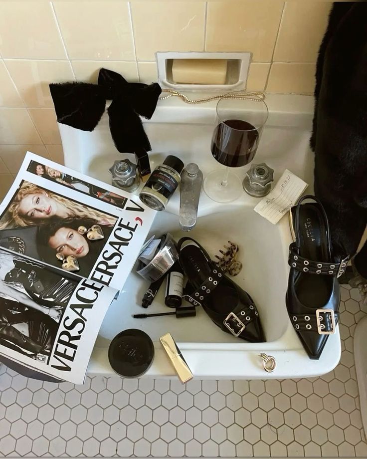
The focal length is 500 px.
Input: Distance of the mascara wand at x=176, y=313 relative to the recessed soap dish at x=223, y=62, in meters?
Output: 0.45 meters
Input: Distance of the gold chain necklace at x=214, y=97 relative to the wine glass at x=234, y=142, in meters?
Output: 0.10 meters
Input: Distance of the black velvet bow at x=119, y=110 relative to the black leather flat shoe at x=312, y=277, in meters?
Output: 0.43 meters
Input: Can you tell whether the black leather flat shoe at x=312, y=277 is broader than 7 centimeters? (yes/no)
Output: yes
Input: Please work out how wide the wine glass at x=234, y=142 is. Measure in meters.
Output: 0.08 meters
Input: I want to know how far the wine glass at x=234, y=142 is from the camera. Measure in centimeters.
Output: 82 centimeters
